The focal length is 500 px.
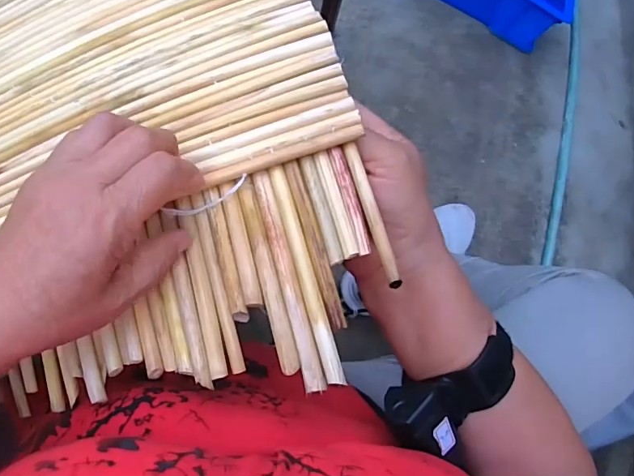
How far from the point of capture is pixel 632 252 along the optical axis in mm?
883

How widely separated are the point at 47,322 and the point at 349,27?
2.736 ft

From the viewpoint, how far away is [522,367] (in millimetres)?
304

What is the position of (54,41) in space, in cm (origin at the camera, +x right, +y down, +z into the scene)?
(-17.6, -14.0, 29.0)

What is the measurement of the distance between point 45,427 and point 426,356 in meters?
0.24

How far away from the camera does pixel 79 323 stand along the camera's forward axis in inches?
8.03

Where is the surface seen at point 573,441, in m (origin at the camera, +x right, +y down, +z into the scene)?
(0.187, 0.138, 0.297)

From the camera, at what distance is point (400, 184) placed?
0.27 meters

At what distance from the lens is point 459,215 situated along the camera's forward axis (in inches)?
32.12

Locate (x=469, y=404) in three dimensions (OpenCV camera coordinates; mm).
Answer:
(98, 101, 289)

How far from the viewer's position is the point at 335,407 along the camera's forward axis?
31.7cm

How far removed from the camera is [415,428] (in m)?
0.26

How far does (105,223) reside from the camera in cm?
19.1

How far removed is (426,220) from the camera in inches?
11.31
